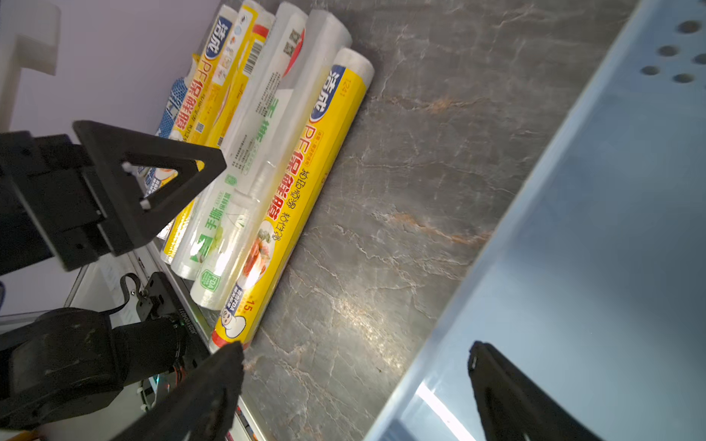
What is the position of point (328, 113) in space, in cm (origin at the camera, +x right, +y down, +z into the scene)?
(-2.2, -9.1, 23.0)

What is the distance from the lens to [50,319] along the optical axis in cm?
23.9

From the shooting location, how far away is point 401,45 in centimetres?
24.7

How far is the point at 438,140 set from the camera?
22.0 centimetres

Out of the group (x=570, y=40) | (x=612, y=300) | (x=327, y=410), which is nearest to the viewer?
(x=612, y=300)

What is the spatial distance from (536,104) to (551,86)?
0.59 inches

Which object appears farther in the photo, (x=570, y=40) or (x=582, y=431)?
(x=570, y=40)

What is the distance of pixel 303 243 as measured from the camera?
0.884 feet

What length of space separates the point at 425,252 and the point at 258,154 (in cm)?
17.9

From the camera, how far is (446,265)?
0.205 m

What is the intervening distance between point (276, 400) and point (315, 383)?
0.053m

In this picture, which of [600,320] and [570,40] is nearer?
[600,320]

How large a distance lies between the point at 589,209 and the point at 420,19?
0.688ft

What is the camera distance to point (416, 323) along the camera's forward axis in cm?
20.9

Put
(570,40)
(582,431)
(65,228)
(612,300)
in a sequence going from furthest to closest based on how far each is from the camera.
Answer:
(570,40) → (612,300) → (65,228) → (582,431)

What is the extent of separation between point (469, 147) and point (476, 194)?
0.121ft

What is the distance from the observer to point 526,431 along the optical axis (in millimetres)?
65

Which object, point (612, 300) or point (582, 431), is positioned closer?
point (582, 431)

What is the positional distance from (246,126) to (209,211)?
9.5 cm

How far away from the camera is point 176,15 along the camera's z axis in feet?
1.254

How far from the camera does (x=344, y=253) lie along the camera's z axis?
24.6cm

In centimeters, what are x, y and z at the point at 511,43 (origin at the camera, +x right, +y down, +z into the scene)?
(12.8, -13.3, 20.4)

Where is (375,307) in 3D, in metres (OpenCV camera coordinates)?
(0.020, 0.072, 0.226)
